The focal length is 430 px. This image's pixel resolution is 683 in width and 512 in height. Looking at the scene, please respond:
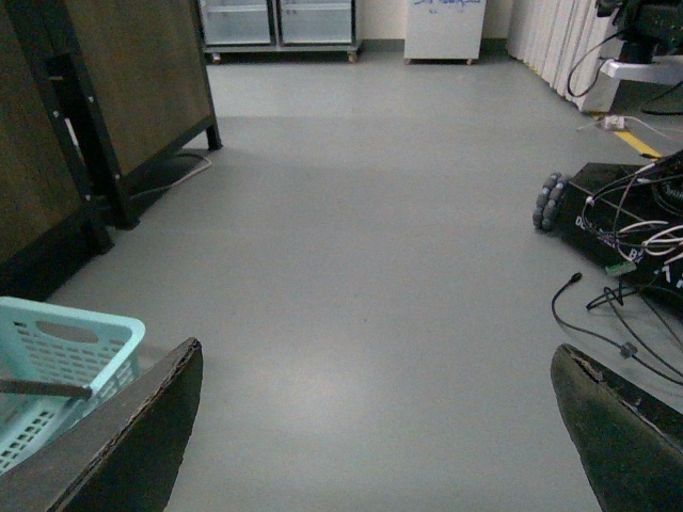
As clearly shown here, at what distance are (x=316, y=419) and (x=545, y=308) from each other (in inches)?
21.85

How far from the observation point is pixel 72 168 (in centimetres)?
100.7

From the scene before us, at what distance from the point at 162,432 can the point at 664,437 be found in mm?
88

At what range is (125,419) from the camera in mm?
71

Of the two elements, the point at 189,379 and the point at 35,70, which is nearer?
the point at 189,379

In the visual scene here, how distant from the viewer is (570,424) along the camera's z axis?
0.09 metres

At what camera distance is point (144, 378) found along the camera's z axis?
0.08m

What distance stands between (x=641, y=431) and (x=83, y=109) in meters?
1.25

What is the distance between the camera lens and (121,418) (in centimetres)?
7.1

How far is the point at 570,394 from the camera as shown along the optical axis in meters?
0.09

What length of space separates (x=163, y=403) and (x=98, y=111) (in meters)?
1.21

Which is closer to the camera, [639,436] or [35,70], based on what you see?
[639,436]

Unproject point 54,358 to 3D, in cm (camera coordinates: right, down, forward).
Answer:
(-47.7, 16.3, 69.9)

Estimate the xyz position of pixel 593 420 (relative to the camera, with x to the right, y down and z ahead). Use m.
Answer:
(0.051, 0.032, 0.084)

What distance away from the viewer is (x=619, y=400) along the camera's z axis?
0.256 ft

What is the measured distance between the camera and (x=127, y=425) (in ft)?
0.23

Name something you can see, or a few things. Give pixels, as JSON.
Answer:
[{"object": "basket", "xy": [101, 325]}]

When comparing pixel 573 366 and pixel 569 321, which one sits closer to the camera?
pixel 573 366
